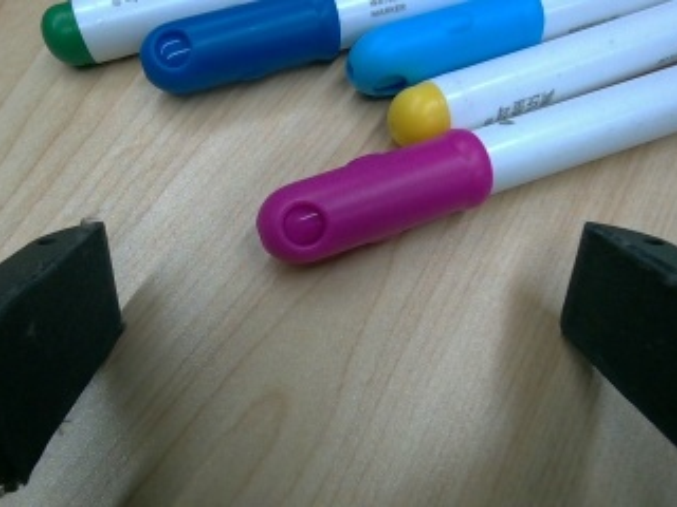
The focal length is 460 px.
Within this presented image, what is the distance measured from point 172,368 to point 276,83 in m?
0.075

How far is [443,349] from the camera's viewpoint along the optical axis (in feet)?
0.311

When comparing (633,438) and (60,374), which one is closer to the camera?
(60,374)

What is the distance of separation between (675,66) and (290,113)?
0.294 ft

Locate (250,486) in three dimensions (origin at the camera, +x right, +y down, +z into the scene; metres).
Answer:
(-0.016, 0.043, 0.082)

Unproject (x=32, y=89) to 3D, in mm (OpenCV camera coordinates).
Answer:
(-79, -42, 112)

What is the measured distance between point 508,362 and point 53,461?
0.089 m

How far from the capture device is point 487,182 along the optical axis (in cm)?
9.5

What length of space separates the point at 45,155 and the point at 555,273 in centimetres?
12.1

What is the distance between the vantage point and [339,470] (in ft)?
0.278

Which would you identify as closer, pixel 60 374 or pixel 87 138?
pixel 60 374

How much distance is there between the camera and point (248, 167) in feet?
0.353

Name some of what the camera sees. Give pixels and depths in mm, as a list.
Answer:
- magenta marker (388, 195): 90 mm

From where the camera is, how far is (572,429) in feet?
0.297

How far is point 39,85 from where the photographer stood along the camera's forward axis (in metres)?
0.113

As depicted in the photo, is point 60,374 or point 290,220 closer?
point 60,374

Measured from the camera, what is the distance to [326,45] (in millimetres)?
111

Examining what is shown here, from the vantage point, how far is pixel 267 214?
88 mm
